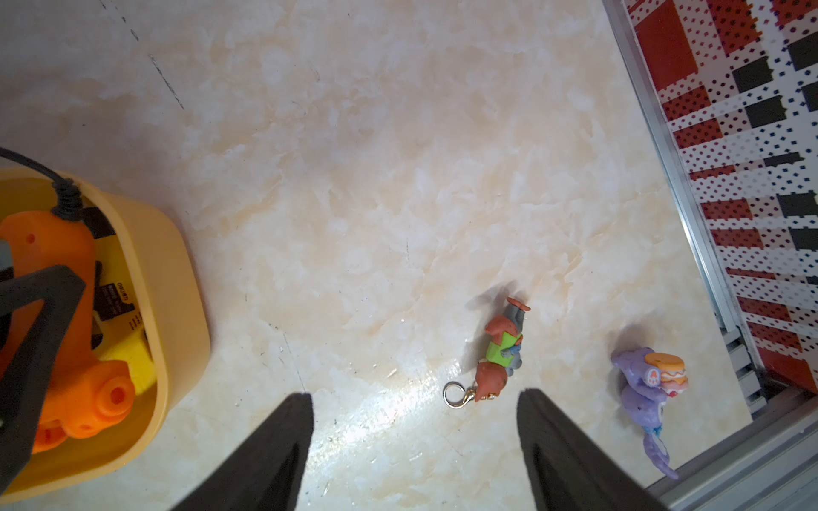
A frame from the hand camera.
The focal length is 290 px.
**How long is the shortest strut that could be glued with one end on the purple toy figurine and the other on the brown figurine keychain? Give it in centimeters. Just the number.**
9

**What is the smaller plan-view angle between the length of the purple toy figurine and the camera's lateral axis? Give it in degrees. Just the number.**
82

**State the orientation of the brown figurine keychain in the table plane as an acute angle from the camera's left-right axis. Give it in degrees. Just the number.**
64

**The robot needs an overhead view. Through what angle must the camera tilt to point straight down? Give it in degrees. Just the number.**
7

